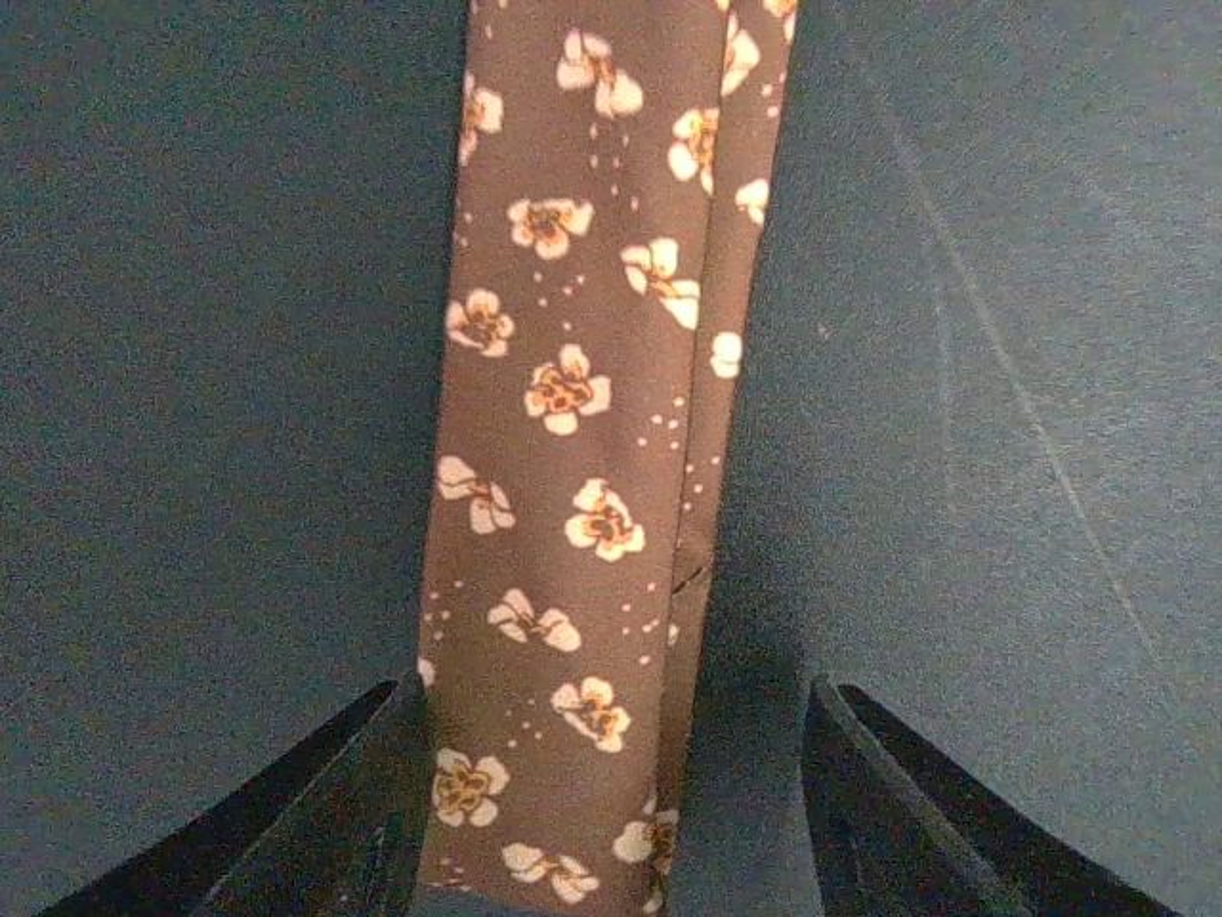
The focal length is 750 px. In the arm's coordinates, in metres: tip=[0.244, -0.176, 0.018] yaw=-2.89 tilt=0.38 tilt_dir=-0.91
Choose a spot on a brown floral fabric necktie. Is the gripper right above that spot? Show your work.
Brown floral fabric necktie: at (617, 142)
Where the gripper would land: (617, 723)
Gap right in the picture ≈ 0.000 m
Gap up in the picture ≈ 0.071 m
Picture right, in the arm's axes = (cos(yaw), sin(yaw)) = (cos(-2.89), sin(-2.89)) = (-0.969, -0.249)
Picture up, in the arm's axes = (-sin(yaw), cos(yaw)) = (0.249, -0.969)
Move = gap right · picture right + gap up · picture up = 0.000 · (-0.969, -0.249) + 0.071 · (0.249, -0.969) = (0.018, -0.069) m
Goal = tip + move = (0.244, -0.176) + (0.018, -0.069) = (0.262, -0.245) m
Length of the move = √(0.018² + (-0.069)²) = 0.071 m
Lined up (within 0.02 m)? 0.071 ≥ 0.02, so no
